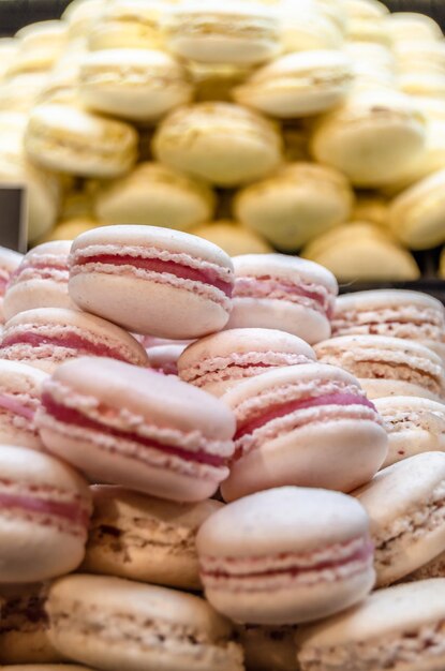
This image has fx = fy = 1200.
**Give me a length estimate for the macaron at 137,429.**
41 millimetres, roughly.

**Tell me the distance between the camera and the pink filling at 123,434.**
Roughly 247 millimetres from the viewpoint.

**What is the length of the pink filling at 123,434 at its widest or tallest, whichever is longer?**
I make the pink filling at 123,434 about 40 millimetres.

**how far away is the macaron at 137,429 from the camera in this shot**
It's 246 millimetres away.

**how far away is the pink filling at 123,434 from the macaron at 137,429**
It comes to 3 millimetres.

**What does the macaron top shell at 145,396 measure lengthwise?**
About 38 millimetres.

